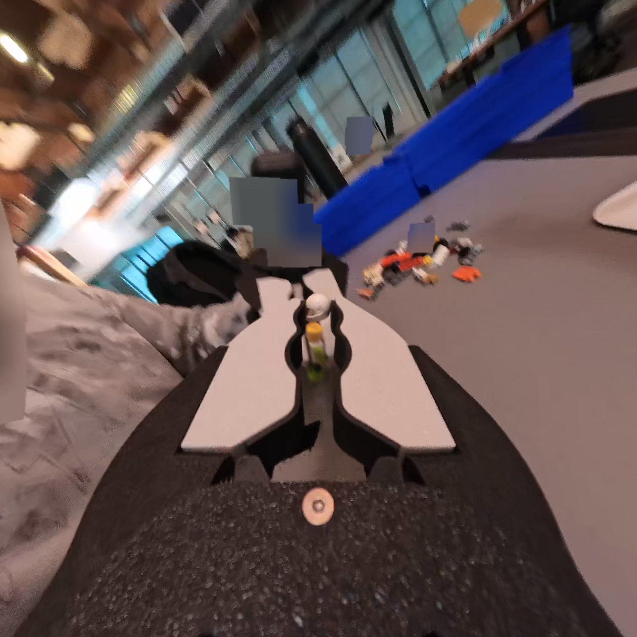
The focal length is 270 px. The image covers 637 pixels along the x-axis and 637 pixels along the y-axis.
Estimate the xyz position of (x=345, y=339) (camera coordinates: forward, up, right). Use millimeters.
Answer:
(98, -8, 10)

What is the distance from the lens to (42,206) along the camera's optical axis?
3.428m

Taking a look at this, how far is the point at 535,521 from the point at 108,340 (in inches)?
15.96

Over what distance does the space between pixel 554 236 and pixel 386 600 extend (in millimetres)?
325

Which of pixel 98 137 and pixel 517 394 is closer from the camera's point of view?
pixel 517 394

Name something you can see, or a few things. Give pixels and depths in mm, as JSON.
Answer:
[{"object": "small white helmet", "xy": [318, 305], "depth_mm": 144}, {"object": "minifigure", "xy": [314, 332], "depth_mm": 162}, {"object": "blue bin", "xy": [448, 172], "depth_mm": 543}]

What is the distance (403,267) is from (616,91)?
40.3 centimetres

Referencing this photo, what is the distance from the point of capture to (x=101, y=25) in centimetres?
246.6

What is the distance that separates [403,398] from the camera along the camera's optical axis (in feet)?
0.247

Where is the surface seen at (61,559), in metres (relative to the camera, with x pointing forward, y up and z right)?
(0.192, -0.173, -0.185)

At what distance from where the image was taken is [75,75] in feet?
10.070

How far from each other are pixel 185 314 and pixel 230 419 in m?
0.432

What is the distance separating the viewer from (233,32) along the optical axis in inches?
169.14

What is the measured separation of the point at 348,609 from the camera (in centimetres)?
3.8

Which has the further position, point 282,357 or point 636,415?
point 636,415

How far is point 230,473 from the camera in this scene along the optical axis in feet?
0.205

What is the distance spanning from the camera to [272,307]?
0.199m

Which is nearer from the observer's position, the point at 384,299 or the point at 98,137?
the point at 384,299
